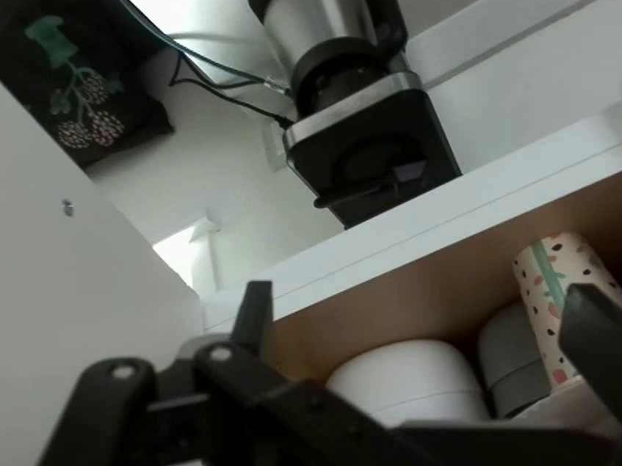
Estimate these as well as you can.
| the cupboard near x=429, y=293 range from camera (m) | 0.468 |
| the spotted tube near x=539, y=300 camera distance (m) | 0.410 |
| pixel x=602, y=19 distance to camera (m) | 0.802 |
